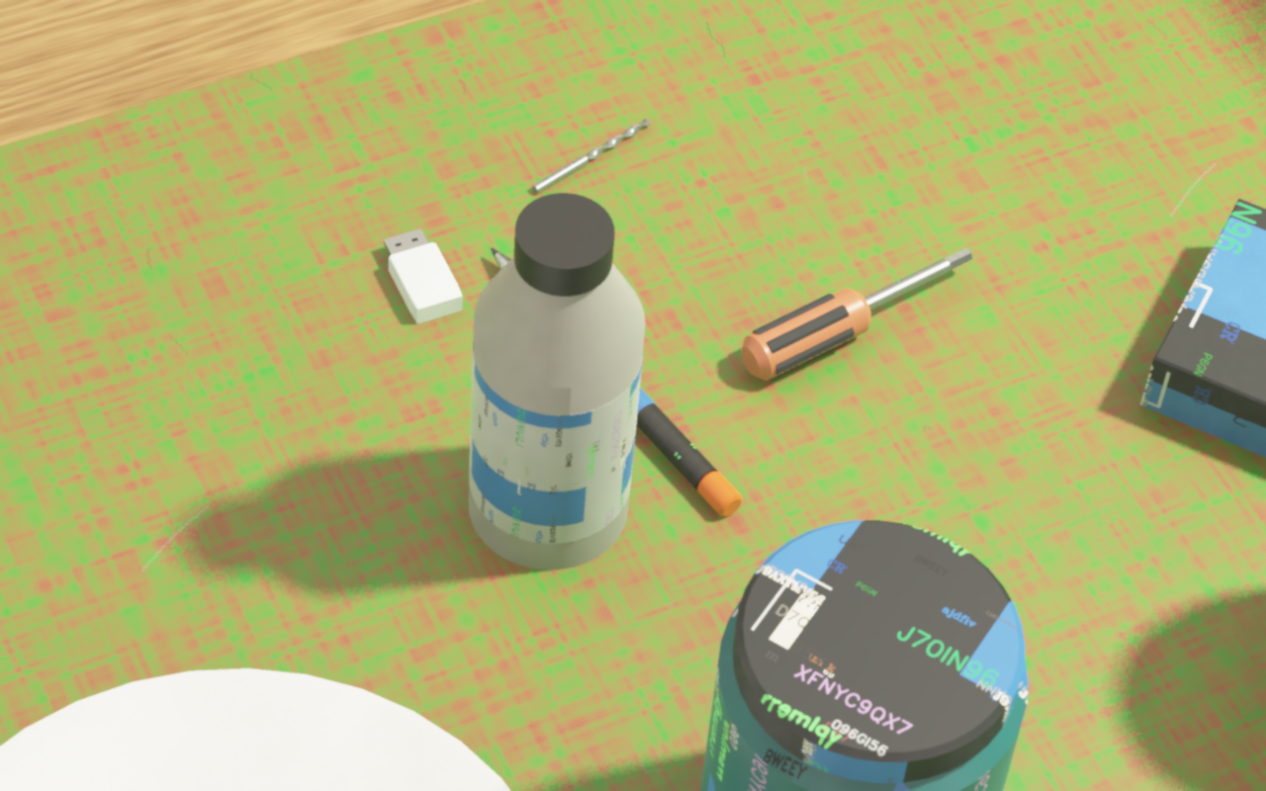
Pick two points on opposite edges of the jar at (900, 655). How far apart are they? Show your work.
Physical span ≈ 8.7 cm
Opposite edges: (719, 655), (1024, 655)
Apparent span = 1024 - 719 = 305 px
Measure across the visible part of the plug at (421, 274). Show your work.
Physical span ≈ 1.9 cm
Opposite edges: (397, 287), (445, 263)
Apparent span = √((445 - 397)² + (287 - 263)²) = 54 px
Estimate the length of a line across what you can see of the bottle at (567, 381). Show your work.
Physical span ≈ 5.2 cm
Opposite edges: (472, 377), (639, 385)
Apparent span = √((639 - 472)² + (385 - 377)²) = 167 px
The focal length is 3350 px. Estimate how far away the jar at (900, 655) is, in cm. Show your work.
Distance = focal length · physical span / apparent span = 3350 · 8.7 / 305 = 95.6 cm
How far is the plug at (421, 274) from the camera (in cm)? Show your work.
Distance = focal length · physical span / apparent span = 3350 · 1.9 / 54 = 117.9 cm
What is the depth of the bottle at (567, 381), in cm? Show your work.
Distance = focal length · physical span / apparent span = 3350 · 5.2 / 167 = 104.3 cm
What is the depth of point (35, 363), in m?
1.137
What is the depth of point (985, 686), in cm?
93.2
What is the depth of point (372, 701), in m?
1.040
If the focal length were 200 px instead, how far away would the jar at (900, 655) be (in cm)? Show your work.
Distance = focal length · physical span / apparent span = 200 · 8.7 / 305 = 5.7 cm
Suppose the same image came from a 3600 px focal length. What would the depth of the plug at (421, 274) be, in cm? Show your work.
Distance = focal length · physical span / apparent span = 3600 · 1.9 / 54 = 126.7 cm
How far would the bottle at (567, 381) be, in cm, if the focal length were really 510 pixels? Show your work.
Distance = focal length · physical span / apparent span = 510 · 5.2 / 167 = 15.9 cm
